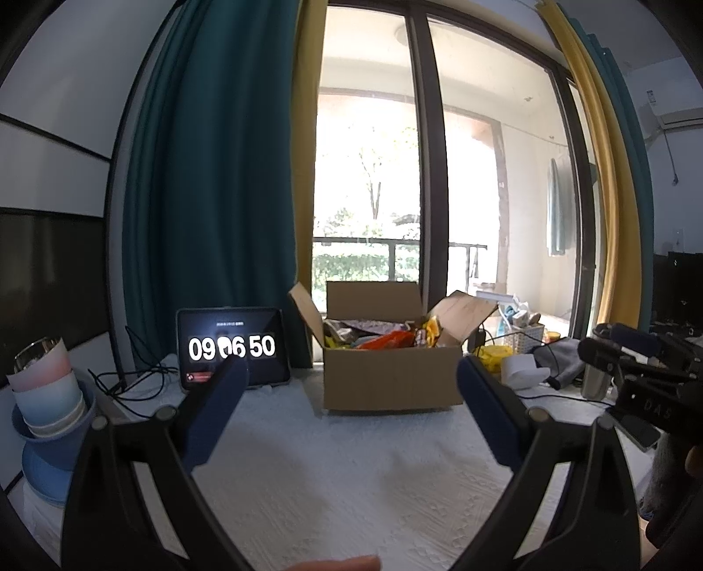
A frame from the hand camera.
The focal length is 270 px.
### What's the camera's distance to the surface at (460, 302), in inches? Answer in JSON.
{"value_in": 24.8}

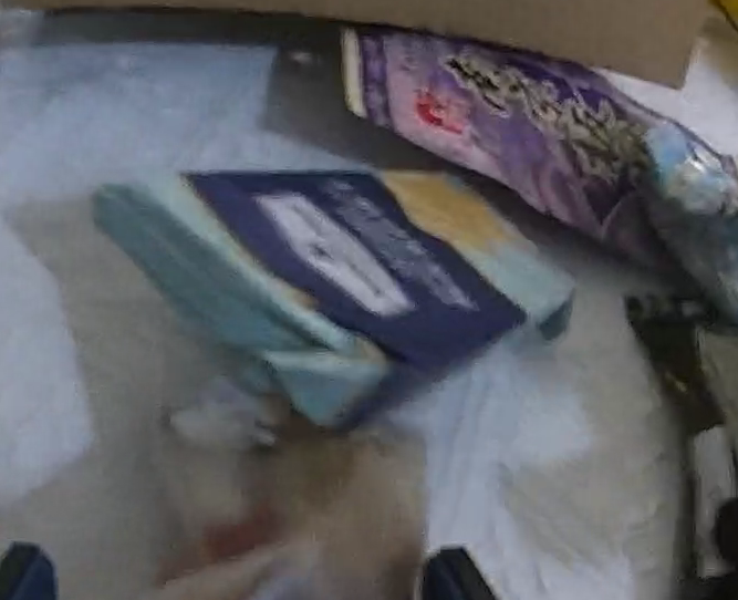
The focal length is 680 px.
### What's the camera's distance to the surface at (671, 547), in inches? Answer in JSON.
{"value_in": 6.2}

